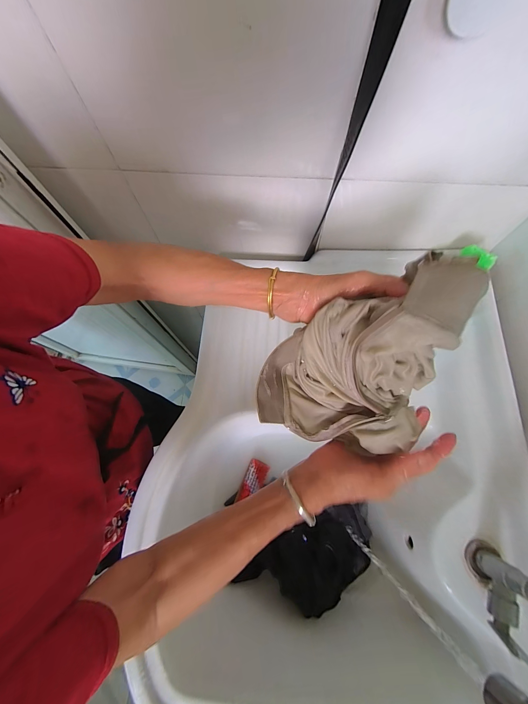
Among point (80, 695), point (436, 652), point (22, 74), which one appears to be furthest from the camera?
point (436, 652)

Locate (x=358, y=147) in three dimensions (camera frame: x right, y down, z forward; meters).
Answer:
(0.125, -0.269, 0.340)

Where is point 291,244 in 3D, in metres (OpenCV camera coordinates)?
(0.056, -0.223, 0.538)

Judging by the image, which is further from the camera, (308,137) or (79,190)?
(79,190)

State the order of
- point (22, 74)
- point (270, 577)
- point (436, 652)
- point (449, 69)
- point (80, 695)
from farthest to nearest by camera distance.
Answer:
point (270, 577) → point (436, 652) → point (22, 74) → point (449, 69) → point (80, 695)

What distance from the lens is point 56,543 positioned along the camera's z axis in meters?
0.215

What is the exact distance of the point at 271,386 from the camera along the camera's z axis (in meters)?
0.335

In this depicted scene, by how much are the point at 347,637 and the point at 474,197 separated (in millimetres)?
712

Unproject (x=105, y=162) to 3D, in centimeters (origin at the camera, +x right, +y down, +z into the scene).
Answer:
(-24.4, -29.2, 40.0)

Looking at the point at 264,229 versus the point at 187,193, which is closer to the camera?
the point at 187,193

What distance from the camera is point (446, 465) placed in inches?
16.98

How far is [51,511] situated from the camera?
0.711 ft

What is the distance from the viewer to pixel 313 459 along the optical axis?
30.1 cm

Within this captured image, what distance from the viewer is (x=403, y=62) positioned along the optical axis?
0.256 meters

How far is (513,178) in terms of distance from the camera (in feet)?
1.186

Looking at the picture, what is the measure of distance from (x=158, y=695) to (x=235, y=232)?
699mm

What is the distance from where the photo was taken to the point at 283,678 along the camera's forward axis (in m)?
0.354

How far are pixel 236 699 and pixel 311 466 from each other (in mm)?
334

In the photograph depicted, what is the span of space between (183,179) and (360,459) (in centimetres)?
47.2

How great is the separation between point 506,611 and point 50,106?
85.3 cm

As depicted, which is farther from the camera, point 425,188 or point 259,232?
point 259,232

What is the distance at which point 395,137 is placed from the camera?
330 millimetres

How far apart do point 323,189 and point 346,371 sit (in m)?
0.313
